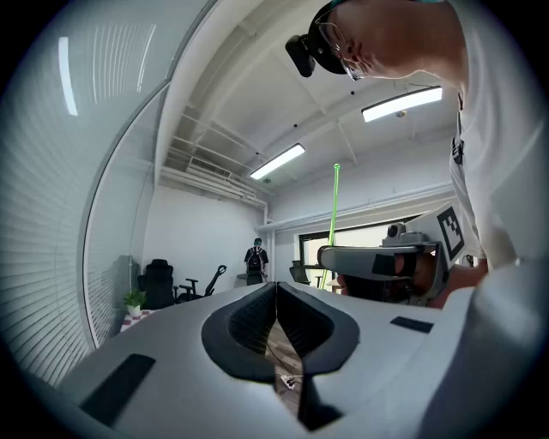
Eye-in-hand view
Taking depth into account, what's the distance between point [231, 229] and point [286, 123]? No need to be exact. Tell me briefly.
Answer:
Estimated: 2.8 meters.
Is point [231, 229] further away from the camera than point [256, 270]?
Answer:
yes
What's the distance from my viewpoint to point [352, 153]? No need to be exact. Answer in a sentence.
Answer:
The depth is 2.2 meters.
